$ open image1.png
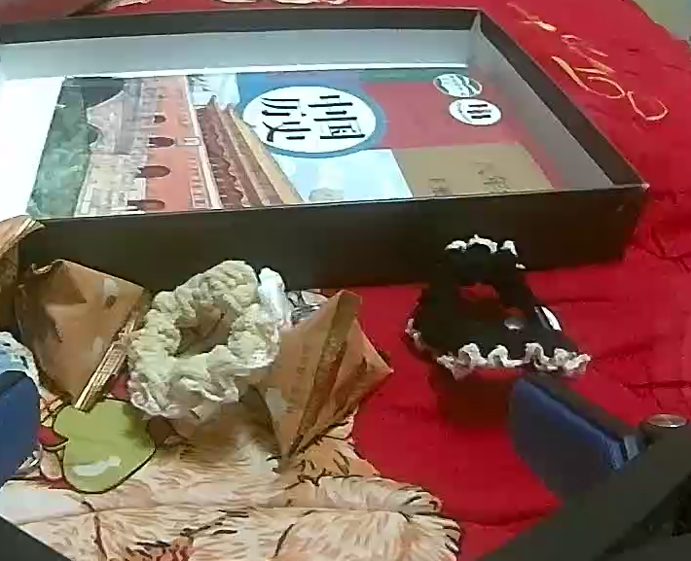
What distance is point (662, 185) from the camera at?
33.0 centimetres.
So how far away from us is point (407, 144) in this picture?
36.5 centimetres.
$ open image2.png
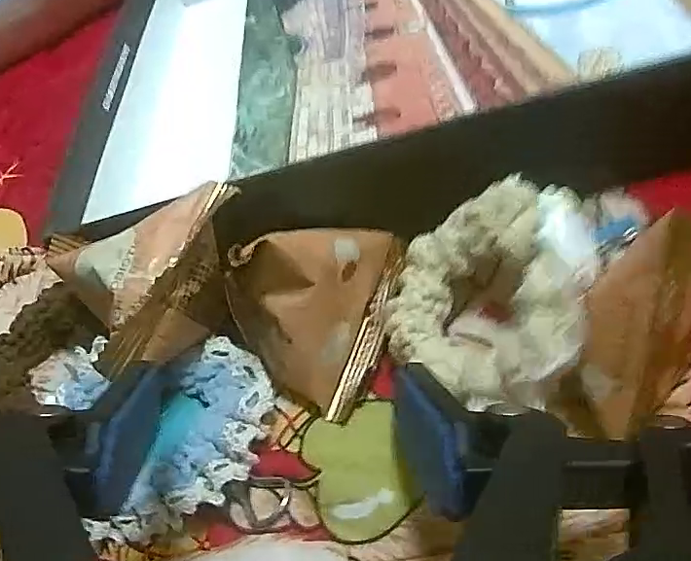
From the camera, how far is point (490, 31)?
25.8 centimetres.
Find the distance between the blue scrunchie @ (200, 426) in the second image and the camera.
18.0 centimetres.
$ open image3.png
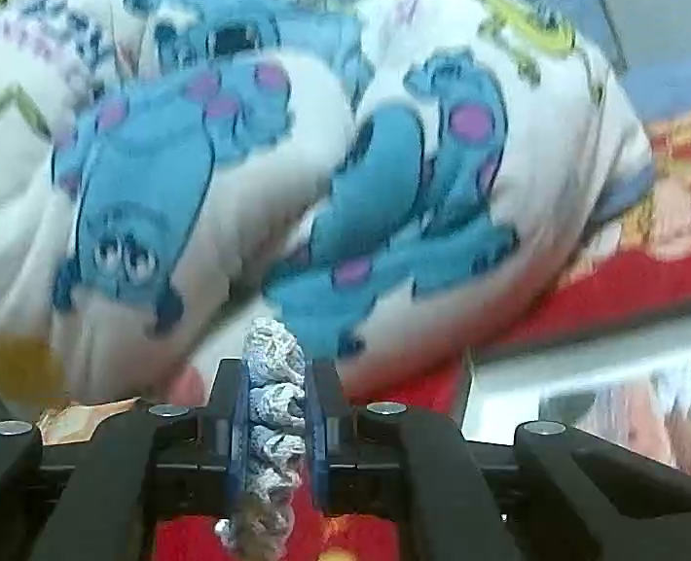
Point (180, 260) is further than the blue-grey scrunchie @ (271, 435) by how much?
41.9 centimetres.
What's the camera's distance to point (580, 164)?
56.3 centimetres.
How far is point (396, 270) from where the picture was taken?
52.6 centimetres.
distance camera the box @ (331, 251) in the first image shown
27.1 centimetres.
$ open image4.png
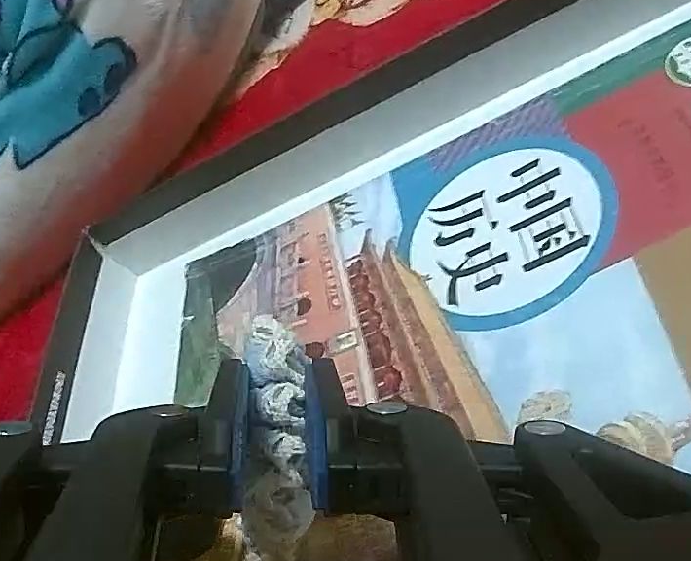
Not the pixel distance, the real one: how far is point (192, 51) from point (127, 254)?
12.3 centimetres.
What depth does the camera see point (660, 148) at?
22.4 centimetres.
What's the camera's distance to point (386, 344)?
24.0 centimetres.
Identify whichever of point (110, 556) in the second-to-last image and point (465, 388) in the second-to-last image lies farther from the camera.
Point (465, 388) in the second-to-last image.
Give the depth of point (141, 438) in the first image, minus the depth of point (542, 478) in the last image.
14.0 centimetres.
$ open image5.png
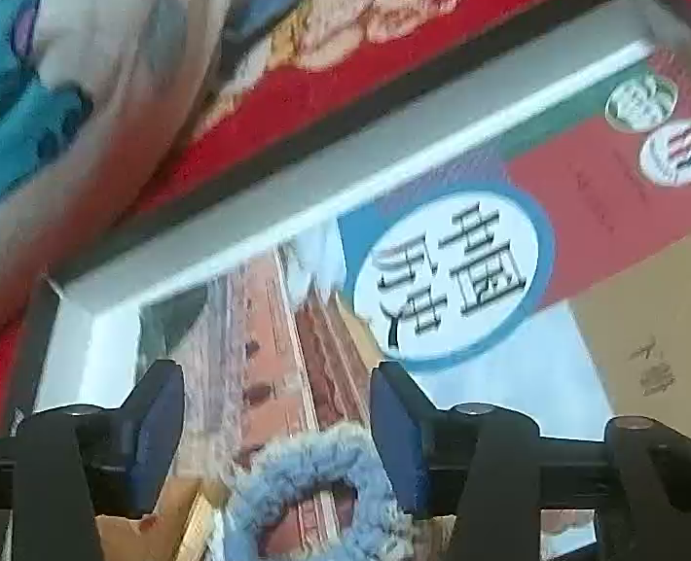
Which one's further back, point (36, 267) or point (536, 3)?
Point (36, 267).
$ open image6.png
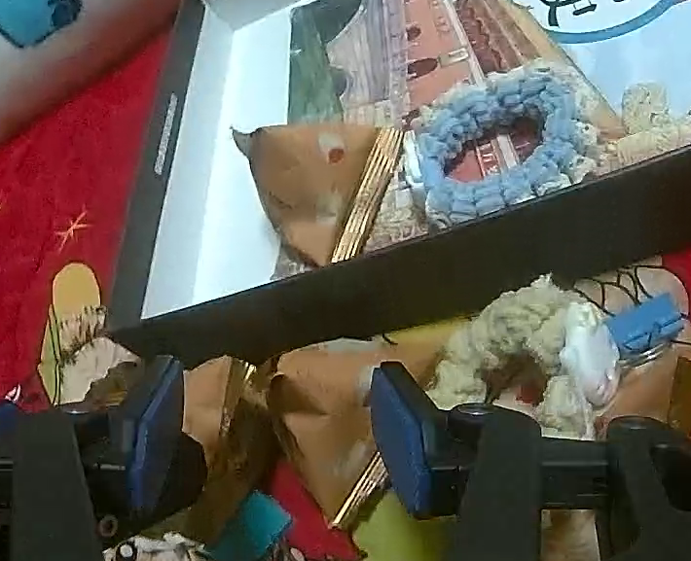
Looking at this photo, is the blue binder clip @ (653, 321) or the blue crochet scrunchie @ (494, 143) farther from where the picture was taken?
The blue crochet scrunchie.
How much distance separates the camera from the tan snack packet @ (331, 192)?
23.7 centimetres.
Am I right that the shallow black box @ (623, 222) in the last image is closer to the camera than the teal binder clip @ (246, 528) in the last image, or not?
Yes.
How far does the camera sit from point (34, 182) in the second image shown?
30.4 centimetres.
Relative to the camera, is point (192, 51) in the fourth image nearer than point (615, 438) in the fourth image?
No.
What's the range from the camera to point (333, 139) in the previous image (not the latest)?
30.3 centimetres.
